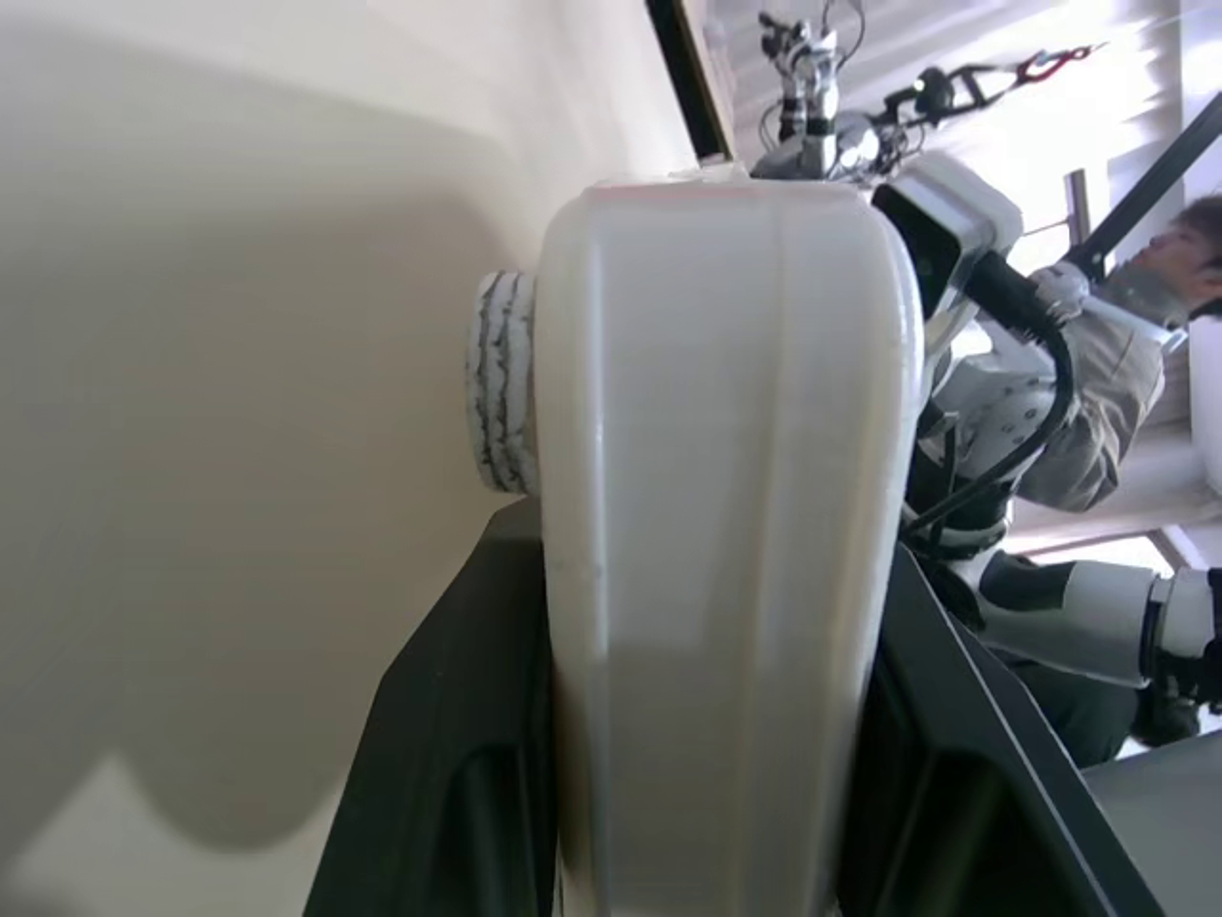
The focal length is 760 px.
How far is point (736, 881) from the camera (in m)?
0.062
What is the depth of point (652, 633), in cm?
5.7
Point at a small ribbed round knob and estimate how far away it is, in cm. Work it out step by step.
Pixel: (503, 381)
Opposite edges: (498, 272), (503, 491)
Size in the image = √((503 − 498)² + (491 − 272)²) = 219 px
Physical size ≈ 2.0 cm
Depth = focal length × physical size ÷ size in the image = 760 × 2.0 ÷ 219 = 6.9 cm
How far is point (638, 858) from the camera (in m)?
0.062
